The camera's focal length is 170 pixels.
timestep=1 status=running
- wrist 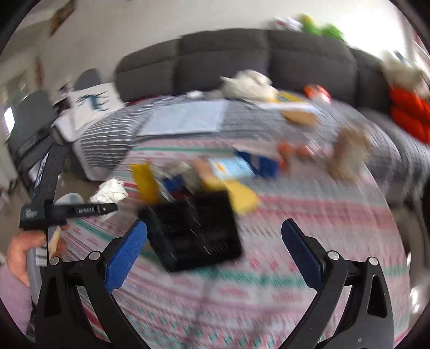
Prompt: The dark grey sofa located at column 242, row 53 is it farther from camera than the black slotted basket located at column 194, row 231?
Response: yes

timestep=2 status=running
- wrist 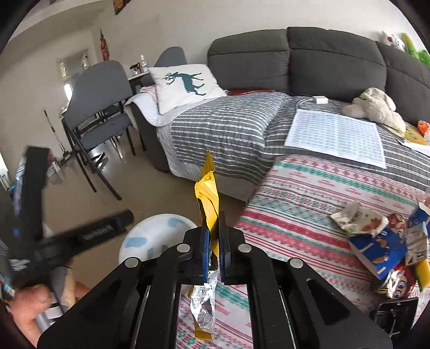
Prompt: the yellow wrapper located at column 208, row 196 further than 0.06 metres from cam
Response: yes

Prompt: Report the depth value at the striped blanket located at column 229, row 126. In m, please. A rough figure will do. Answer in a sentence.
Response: The striped blanket located at column 229, row 126 sits 0.54 metres from the camera.

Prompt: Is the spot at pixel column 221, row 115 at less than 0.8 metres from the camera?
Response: yes

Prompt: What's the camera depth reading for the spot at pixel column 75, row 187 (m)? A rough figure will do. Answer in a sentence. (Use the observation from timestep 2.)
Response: The z-distance from the camera to the spot at pixel column 75, row 187 is 1.24 metres.

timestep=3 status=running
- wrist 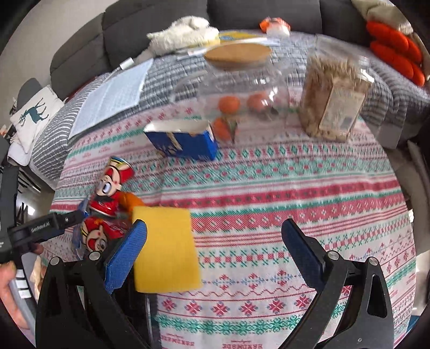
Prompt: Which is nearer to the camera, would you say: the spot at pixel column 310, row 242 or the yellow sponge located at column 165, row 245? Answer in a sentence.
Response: Of the two, the spot at pixel column 310, row 242 and the yellow sponge located at column 165, row 245, the one nearest the camera is the spot at pixel column 310, row 242.

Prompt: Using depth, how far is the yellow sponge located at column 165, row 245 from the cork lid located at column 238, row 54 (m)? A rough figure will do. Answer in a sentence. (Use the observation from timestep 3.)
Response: The real-world distance between the yellow sponge located at column 165, row 245 and the cork lid located at column 238, row 54 is approximately 0.21 metres.

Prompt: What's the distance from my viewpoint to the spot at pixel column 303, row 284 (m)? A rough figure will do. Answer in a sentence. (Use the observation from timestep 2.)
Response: The camera is separated from the spot at pixel column 303, row 284 by 0.05 metres.

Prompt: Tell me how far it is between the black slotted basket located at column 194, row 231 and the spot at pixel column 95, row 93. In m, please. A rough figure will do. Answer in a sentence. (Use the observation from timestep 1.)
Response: Measured in 3D, the distance from the black slotted basket located at column 194, row 231 to the spot at pixel column 95, row 93 is 1.15 metres.

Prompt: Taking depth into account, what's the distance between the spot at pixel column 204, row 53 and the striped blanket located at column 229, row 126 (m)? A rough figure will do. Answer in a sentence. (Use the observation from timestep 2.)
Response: A straight line from the spot at pixel column 204, row 53 to the striped blanket located at column 229, row 126 would be 1.03 metres long.

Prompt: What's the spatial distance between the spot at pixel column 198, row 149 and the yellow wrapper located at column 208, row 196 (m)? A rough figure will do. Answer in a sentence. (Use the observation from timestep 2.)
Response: Going straight from the spot at pixel column 198, row 149 to the yellow wrapper located at column 208, row 196 covers 0.56 metres.

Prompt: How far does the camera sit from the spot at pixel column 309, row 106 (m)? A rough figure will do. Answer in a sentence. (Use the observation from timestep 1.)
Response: From the lens, the spot at pixel column 309, row 106 is about 0.52 metres away.

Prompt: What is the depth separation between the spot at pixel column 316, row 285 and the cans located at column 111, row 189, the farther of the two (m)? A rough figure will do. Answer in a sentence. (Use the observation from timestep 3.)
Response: Relative to the camera, the cans located at column 111, row 189 are deeper than the spot at pixel column 316, row 285 by 0.14 metres.

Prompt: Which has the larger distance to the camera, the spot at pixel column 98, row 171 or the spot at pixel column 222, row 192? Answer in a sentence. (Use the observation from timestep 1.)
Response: Given the spot at pixel column 98, row 171 and the spot at pixel column 222, row 192, the farther one from the lens is the spot at pixel column 98, row 171.

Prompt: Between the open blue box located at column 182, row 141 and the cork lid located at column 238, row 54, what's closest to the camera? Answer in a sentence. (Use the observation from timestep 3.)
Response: Comparing how far the open blue box located at column 182, row 141 and the cork lid located at column 238, row 54 are from the camera, the nearer is the cork lid.

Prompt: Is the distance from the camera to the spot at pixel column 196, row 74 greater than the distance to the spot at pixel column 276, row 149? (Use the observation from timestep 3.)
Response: yes

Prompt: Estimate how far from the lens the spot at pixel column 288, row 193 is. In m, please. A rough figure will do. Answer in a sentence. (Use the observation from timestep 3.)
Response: The spot at pixel column 288, row 193 lies at roughly 0.18 metres from the camera.

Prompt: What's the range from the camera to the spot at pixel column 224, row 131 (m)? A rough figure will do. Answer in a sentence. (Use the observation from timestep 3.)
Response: From the lens, the spot at pixel column 224, row 131 is about 0.23 metres away.

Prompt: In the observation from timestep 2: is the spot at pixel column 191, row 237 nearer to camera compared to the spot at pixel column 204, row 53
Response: yes

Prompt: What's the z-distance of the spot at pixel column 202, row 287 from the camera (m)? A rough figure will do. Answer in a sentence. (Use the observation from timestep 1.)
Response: The camera depth at the spot at pixel column 202, row 287 is 0.19 metres.

